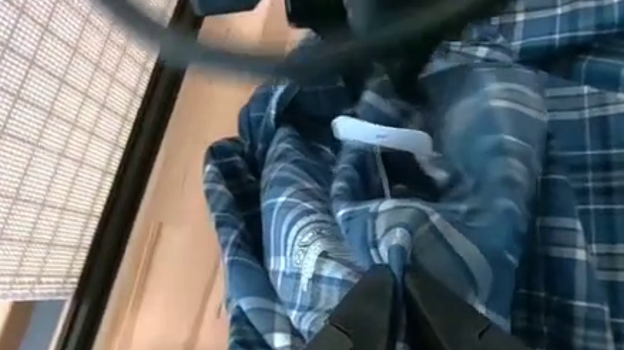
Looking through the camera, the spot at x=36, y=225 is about 0.368 metres away.
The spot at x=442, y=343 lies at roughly 0.066 metres from the camera.
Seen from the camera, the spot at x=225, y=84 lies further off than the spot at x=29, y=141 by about 0.090 metres.
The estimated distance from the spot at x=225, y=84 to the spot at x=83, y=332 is 0.252 metres.
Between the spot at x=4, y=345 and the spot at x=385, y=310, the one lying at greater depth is the spot at x=4, y=345.
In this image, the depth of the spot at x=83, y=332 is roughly 0.410 metres.
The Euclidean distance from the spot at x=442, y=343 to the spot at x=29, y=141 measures 0.364 metres.
